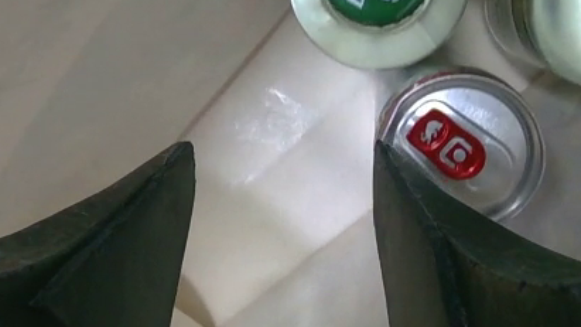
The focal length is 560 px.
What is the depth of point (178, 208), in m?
0.130
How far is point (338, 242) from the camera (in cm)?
30.9
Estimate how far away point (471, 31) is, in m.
0.292
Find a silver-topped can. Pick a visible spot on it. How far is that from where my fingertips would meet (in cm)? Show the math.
Where the fingertips would meet: at (281, 155), depth ≈ 14.9 cm
Silver-topped can: at (457, 121), depth ≈ 17.2 cm
Forward = object depth - fingertip depth = 17.2 - 14.9 = 2.3 cm
Right of the fingertips ≈ 5.4 cm
Down from the fingertips ≈ -0.8 cm
Distance = √(forward² + right² + down²) = √(2.3² + 5.4² + (-0.8)²) = 5.9 cm
